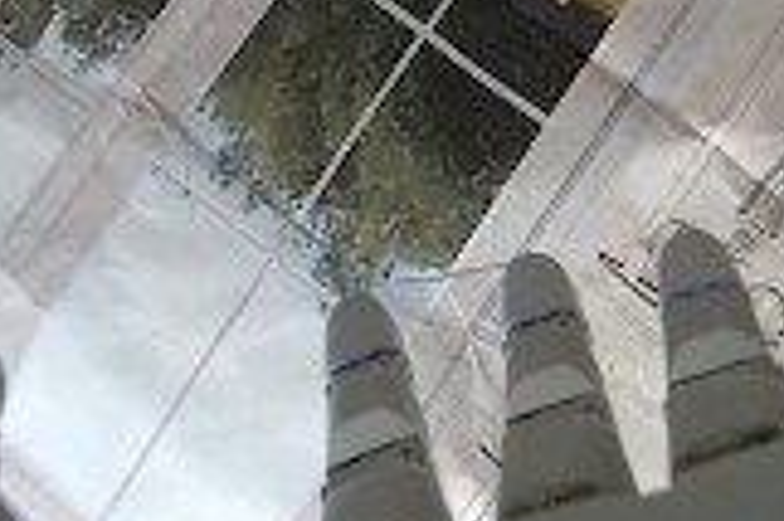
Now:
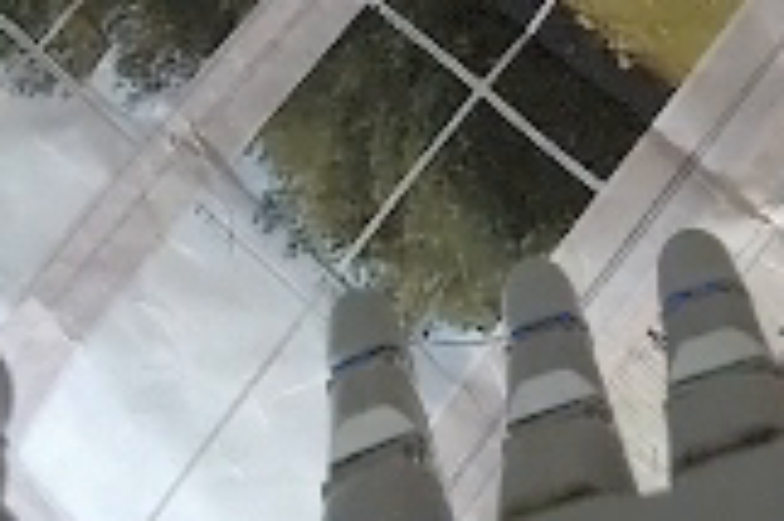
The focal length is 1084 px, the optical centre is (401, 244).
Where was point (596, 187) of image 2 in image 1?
[541, 120]
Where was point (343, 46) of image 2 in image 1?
out of view
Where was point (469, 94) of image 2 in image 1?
[414, 38]
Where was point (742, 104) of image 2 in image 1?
[677, 30]
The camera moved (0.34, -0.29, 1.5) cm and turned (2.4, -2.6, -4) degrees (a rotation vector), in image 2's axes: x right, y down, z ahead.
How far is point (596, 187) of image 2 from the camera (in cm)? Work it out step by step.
In image 1: (541, 120)
Lens distortion: small, but non-square pixels can throw off triangulation
Depth: about 52.2 cm
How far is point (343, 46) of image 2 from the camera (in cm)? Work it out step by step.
In image 1: out of view, so can't triangulate
Depth: about 54.5 cm
